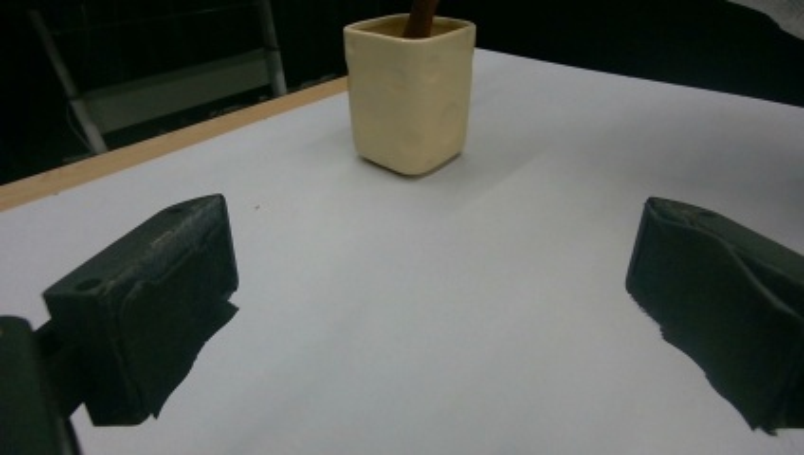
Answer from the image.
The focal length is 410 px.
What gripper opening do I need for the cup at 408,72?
Approximately 9.7 cm
